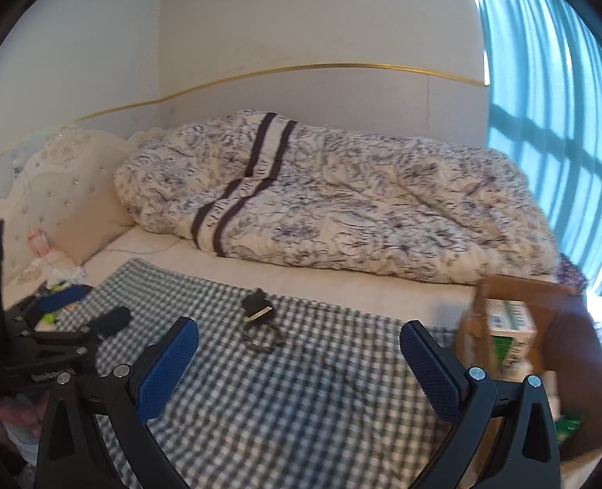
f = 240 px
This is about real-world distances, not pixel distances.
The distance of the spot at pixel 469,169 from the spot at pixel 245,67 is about 125.3 cm.
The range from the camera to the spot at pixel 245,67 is 109.8 cm.
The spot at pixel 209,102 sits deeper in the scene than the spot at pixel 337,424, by 101.0 cm.
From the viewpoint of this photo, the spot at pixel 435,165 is 62.6 cm away.
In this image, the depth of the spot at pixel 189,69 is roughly 118.4 cm.
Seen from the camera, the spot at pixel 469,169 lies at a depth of 57.9 cm.
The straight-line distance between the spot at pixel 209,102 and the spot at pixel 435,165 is 133.9 cm.
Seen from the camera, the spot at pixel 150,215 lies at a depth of 75.9 cm.
